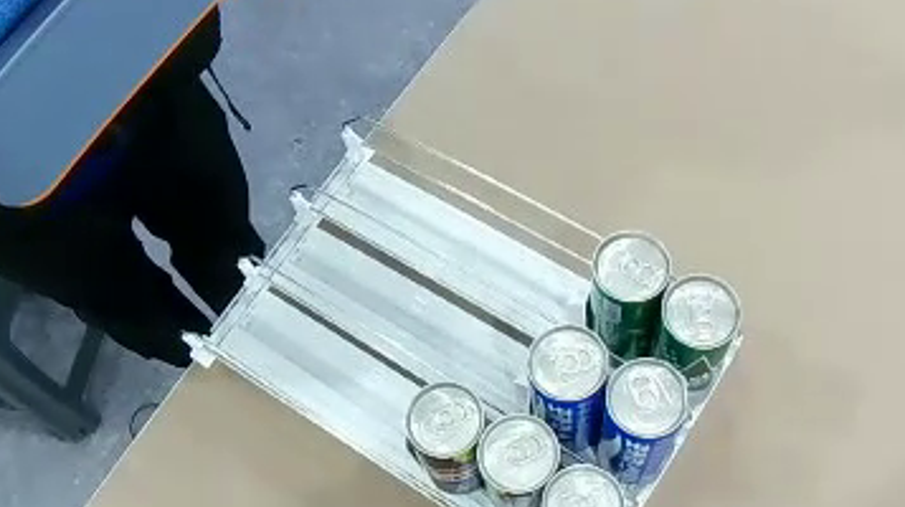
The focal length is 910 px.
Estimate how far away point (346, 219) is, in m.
0.782
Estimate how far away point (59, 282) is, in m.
1.025
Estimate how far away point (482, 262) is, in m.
0.741
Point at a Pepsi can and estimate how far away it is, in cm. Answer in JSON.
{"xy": [645, 406], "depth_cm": 53.7}
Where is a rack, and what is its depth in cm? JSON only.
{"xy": [414, 275], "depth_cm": 75.4}
